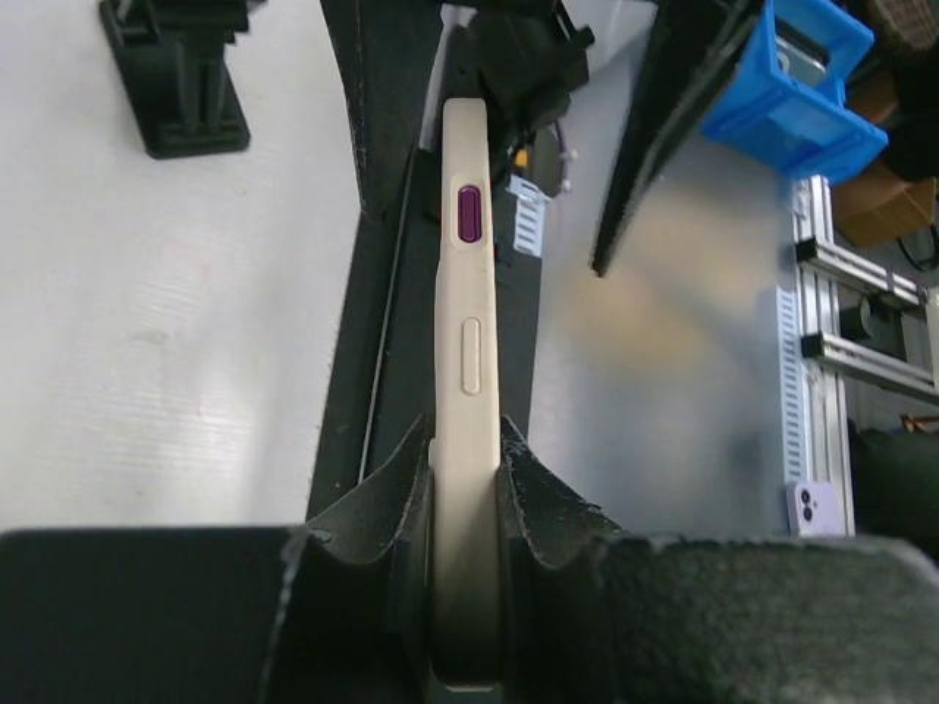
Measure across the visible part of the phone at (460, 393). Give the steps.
Physical size ≈ 1.2 cm
Opposite edges: (436, 393), (498, 394)
Apparent size = √((498 − 436)² + (394 − 393)²) = 62 px
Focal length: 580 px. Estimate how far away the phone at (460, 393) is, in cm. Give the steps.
Depth = focal length × physical size / apparent size = 580 × 1.2 / 62 = 11.2 cm
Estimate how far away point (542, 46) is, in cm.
39.0
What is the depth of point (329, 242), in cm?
43.1
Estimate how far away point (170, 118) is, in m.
0.373
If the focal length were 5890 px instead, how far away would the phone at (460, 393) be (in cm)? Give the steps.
Depth = focal length × physical size / apparent size = 5890 × 1.2 / 62 = 114.0 cm
